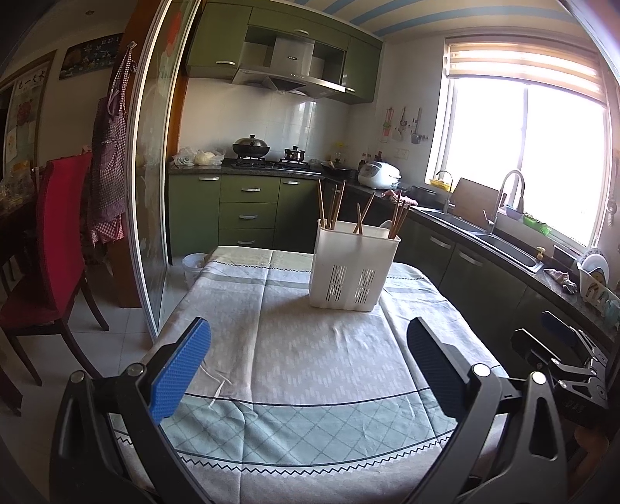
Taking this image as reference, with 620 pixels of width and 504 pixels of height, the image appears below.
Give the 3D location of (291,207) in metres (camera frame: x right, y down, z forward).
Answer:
(-0.139, -0.382, 1.943)

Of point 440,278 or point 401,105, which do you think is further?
point 401,105

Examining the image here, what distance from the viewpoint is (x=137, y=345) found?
3.174 feet

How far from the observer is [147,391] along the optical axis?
5.7 cm

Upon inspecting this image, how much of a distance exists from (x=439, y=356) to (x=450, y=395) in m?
0.018

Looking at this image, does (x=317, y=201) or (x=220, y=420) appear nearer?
(x=220, y=420)

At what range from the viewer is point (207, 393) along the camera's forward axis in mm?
239

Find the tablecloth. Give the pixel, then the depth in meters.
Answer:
[310, 360], 0.322 meters

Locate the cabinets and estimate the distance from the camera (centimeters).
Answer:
[248,205], 178.3 centimeters

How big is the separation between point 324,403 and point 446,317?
0.358 m

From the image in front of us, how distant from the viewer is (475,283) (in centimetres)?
84.0

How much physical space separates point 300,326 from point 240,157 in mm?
1853

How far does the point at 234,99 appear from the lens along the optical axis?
178.6 cm

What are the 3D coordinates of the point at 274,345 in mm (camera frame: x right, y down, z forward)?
(-51, 138, 341)

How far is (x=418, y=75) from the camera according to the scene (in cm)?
147.5

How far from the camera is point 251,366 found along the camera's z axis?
0.296 meters

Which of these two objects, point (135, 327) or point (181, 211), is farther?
point (181, 211)

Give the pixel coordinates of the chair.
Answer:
(58,216)

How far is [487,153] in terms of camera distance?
1.221 meters

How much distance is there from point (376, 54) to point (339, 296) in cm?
250.5
